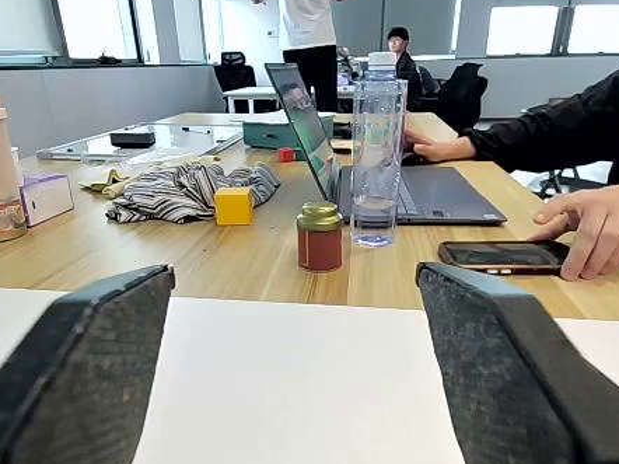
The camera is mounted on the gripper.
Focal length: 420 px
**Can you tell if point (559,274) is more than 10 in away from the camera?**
yes

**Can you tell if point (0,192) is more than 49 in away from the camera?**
no

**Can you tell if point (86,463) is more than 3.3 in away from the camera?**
no

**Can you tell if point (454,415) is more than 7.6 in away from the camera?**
no

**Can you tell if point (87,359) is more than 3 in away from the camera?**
no

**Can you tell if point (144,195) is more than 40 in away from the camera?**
no

